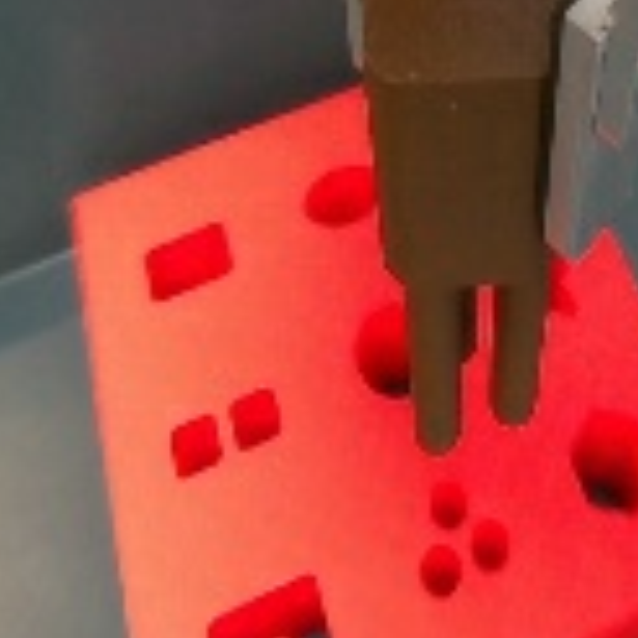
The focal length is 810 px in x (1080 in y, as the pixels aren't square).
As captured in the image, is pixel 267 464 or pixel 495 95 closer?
pixel 495 95

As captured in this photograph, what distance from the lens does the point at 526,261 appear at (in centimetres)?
14.6

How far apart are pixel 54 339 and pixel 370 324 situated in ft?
0.552

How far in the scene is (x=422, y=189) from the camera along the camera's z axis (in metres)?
0.134

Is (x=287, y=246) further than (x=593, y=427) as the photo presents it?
Yes

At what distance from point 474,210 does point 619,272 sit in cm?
23.5

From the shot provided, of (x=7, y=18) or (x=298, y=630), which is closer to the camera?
(x=298, y=630)

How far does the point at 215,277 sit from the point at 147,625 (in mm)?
137

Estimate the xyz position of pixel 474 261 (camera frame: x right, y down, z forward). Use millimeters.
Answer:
(29, -8, 147)

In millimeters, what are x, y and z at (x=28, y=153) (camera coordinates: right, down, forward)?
(-140, -61, 417)

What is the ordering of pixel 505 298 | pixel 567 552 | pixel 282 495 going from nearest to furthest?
pixel 505 298 < pixel 567 552 < pixel 282 495

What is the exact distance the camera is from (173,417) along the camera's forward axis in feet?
1.124

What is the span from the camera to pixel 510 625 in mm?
291

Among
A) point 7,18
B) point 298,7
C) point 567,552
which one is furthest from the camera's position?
point 298,7

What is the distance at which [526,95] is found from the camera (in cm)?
11.7

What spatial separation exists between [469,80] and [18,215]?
36.0 cm

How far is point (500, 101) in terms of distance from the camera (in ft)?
0.389

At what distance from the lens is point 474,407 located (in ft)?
1.071

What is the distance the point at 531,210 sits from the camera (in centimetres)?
13.5

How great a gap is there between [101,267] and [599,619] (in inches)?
9.44

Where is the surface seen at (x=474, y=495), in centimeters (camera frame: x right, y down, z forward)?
(6.1, 5.2, 31.2)

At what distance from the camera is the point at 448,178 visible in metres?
0.132

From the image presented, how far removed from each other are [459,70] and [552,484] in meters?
0.219
